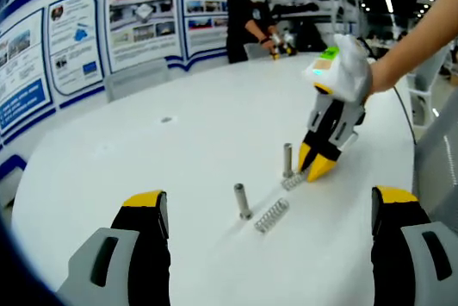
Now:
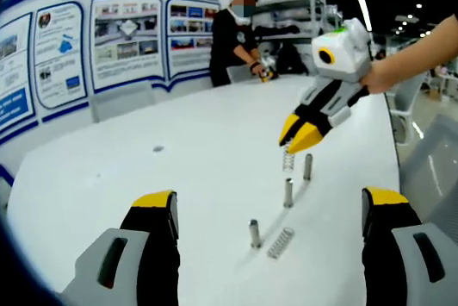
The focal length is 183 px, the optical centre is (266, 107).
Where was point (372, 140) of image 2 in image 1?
[387, 114]
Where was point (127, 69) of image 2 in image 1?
[144, 51]
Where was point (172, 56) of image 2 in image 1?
[190, 36]
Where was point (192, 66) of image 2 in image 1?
[210, 45]
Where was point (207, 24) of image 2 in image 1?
[223, 4]
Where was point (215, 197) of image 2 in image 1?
[213, 164]
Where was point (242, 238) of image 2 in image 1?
[232, 207]
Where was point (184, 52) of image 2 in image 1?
[202, 31]
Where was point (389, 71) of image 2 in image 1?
moved
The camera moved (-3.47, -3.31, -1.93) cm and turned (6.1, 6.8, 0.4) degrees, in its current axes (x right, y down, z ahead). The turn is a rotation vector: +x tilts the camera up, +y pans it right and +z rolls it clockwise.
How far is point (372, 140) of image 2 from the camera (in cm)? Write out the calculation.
Same point in image 1: (387, 114)
Lens distortion: too large to triangulate
Depth by eye ≈ 47.9 cm
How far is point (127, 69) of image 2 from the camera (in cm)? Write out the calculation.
Same point in image 1: (144, 51)
Lens distortion: too large to triangulate
Depth by eye ≈ 160.5 cm
